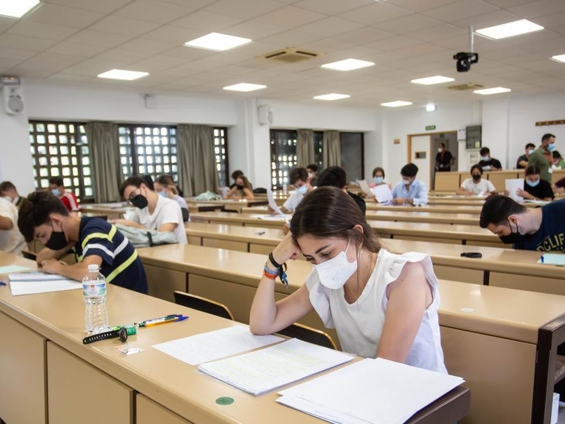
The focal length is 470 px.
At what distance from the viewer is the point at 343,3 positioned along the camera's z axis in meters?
4.60

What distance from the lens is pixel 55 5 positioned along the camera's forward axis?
4314 millimetres

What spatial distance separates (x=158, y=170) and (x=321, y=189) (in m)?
9.02

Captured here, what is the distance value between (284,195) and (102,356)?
7.52 m

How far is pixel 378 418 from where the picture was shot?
86cm

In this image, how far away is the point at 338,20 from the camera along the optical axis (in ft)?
16.8

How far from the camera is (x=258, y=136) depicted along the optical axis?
10602 millimetres

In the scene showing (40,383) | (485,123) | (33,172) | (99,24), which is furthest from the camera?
(485,123)

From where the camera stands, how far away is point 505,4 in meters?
4.84

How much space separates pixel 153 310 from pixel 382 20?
4570 millimetres

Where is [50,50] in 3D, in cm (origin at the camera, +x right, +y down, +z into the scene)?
(-290, -201, 583)

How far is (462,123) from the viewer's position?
41.0 ft

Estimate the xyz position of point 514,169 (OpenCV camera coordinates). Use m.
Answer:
(5.59, -1.03, 11.41)

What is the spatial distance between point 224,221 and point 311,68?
10.9 ft

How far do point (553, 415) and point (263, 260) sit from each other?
1527 millimetres

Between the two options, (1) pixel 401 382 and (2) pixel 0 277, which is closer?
(1) pixel 401 382

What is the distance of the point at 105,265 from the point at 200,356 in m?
1.28

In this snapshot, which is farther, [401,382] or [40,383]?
[40,383]

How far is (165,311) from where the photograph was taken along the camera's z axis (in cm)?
168

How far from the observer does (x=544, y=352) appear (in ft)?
4.36

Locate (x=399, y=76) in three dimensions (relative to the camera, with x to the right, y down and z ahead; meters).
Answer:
(2.09, -2.42, 8.48)

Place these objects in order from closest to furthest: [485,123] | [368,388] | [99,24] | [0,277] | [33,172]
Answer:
[368,388] < [0,277] < [99,24] < [33,172] < [485,123]

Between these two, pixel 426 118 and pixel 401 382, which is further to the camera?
pixel 426 118
